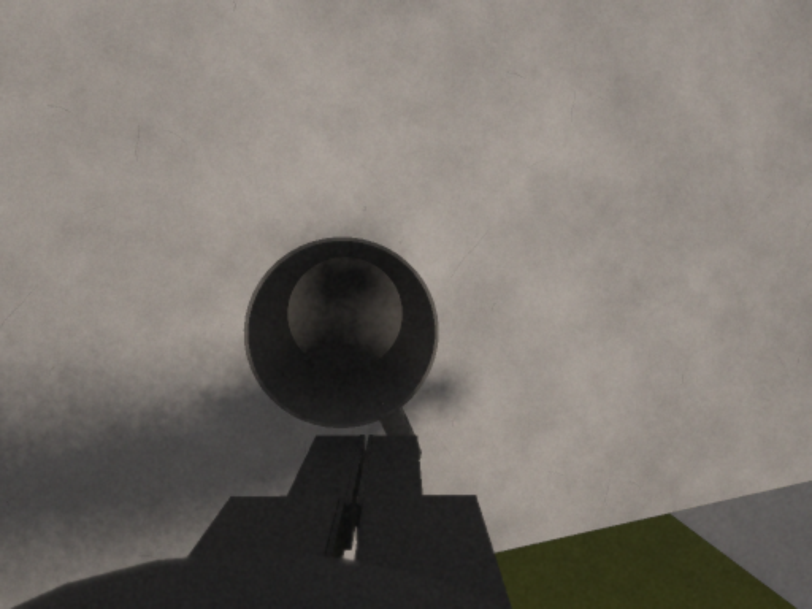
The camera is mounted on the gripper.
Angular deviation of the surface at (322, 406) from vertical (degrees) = 1°
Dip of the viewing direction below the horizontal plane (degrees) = 81°
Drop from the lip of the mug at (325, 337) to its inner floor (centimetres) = 7.9 cm
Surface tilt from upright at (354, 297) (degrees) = 90°
